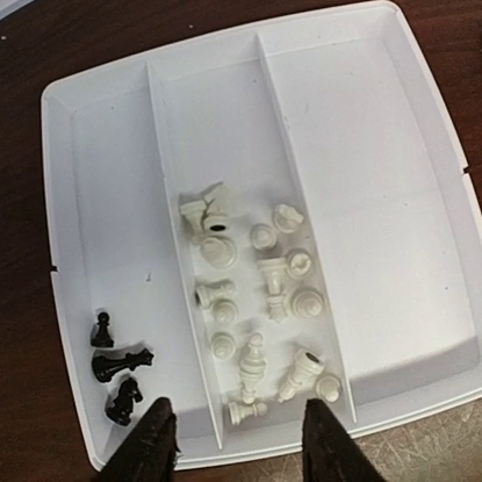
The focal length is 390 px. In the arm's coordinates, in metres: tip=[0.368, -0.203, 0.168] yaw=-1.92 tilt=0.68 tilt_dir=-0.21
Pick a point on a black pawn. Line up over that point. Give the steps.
Black pawn: pixel (128, 395)
Where the gripper would land: (264, 355)
Gap right in the picture ≈ -0.091 m
Gap up in the picture ≈ -0.032 m
Picture right, in the arm's axes = (cos(yaw), sin(yaw)) = (cos(-1.92), sin(-1.92)) = (-0.342, -0.940)
Picture up, in the arm's axes = (-sin(yaw), cos(yaw)) = (0.940, -0.342)
Move = gap right × picture right + gap up × picture up = -0.091 × (-0.342, -0.940) + (-0.032) × (0.940, -0.342) = (0.001, 0.096) m
Target = tip + move = (0.368, -0.203) + (0.001, 0.096) = (0.369, -0.107) m
Length of the move = √(0.001² + 0.096²) = 0.096 m
Already lined up (within 0.02 m)? 0.096 ≥ 0.02, so no
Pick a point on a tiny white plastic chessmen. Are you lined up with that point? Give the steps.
Tiny white plastic chessmen: pixel (288, 220)
Where the gripper would land: (264, 355)
Gap right in the picture ≈ 0.015 m
Gap up in the picture ≈ 0.083 m
Picture right, in the arm's axes = (cos(yaw), sin(yaw)) = (cos(-1.92), sin(-1.92)) = (-0.342, -0.940)
Picture up, in the arm's axes = (-sin(yaw), cos(yaw)) = (0.940, -0.342)
Move = gap right × picture right + gap up × picture up = 0.015 × (-0.342, -0.940) + 0.083 × (0.940, -0.342) = (0.073, -0.042) m
Target = tip + move = (0.368, -0.203) + (0.073, -0.042) = (0.441, -0.245) m
Length of the move = √(0.073² + (-0.042)²) = 0.084 m
Lined up (within 0.02 m)? 0.084 ≥ 0.02, so no
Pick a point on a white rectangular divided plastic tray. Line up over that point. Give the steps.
White rectangular divided plastic tray: pixel (314, 110)
Where the gripper would land: (264, 355)
Gap right in the picture ≈ 0.038 m
Gap up in the picture ≈ 0.166 m
Picture right, in the arm's axes = (cos(yaw), sin(yaw)) = (cos(-1.92), sin(-1.92)) = (-0.342, -0.940)
Picture up, in the arm's axes = (-sin(yaw), cos(yaw)) = (0.940, -0.342)
Move = gap right × picture right + gap up × picture up = 0.038 × (-0.342, -0.940) + 0.166 × (0.940, -0.342) = (0.143, -0.092) m
Target = tip + move = (0.368, -0.203) + (0.143, -0.092) = (0.511, -0.295) m
Length of the move = √(0.143² + (-0.092)²) = 0.170 m
Already lined up (within 0.02 m)? 0.170 ≥ 0.02, so no
